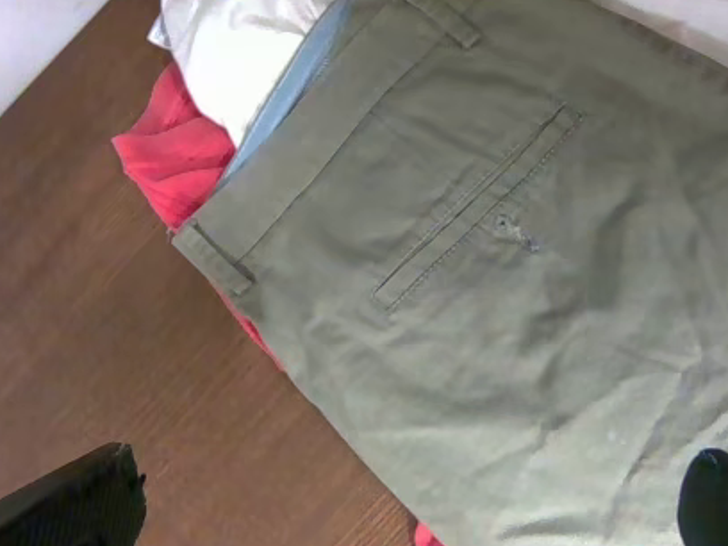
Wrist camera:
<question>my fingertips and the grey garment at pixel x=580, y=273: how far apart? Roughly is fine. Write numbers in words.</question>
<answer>nineteen centimetres</answer>
